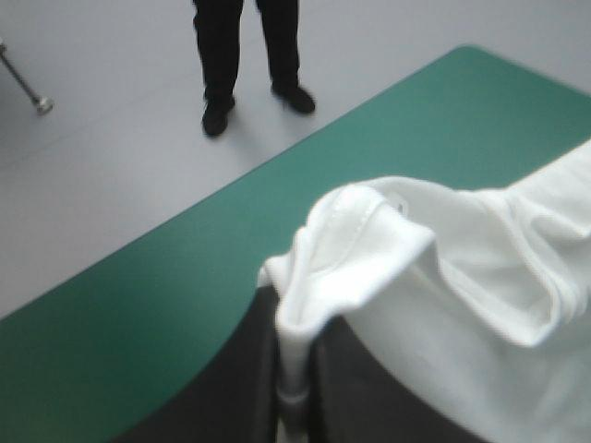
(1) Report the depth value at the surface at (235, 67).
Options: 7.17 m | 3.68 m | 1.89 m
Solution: 1.89 m
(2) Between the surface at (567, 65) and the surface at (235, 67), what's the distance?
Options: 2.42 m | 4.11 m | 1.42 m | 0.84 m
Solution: 1.42 m
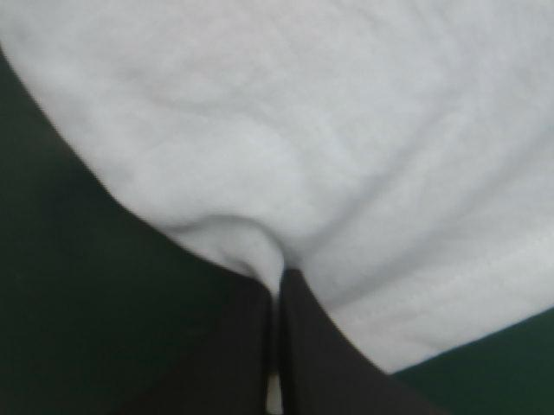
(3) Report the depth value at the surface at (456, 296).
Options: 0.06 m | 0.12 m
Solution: 0.12 m
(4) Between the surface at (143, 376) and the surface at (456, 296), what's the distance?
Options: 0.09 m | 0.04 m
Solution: 0.09 m
